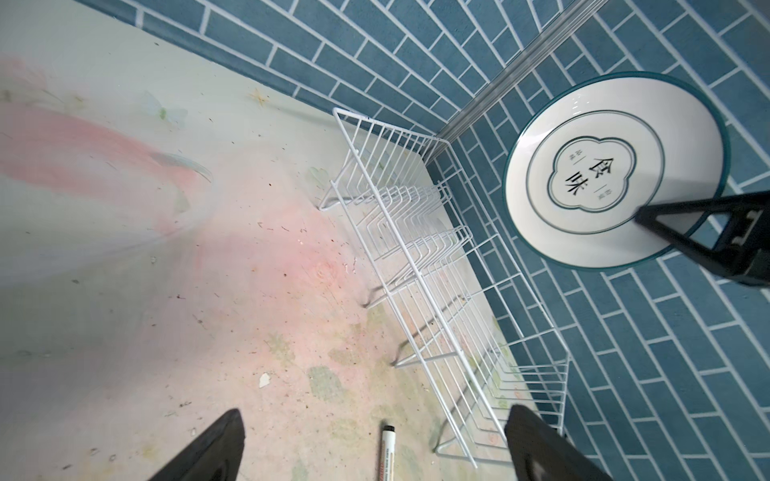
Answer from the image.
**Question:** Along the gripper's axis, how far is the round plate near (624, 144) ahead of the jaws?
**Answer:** approx. 8.3 inches

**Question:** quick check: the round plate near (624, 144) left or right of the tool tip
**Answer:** right

